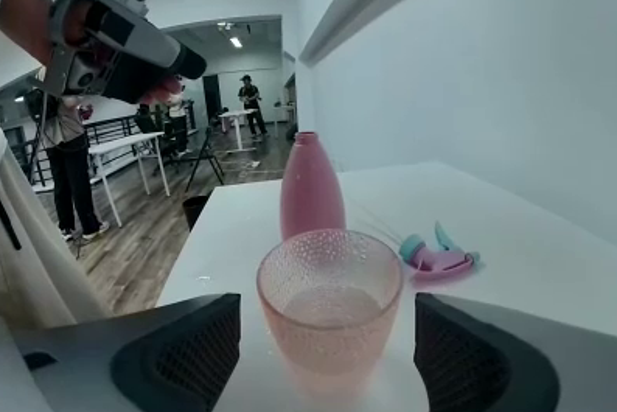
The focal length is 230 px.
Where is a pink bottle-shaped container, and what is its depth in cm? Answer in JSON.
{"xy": [310, 184], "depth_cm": 25.2}
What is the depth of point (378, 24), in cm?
100.3
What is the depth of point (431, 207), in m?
0.389
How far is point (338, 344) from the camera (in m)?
0.091
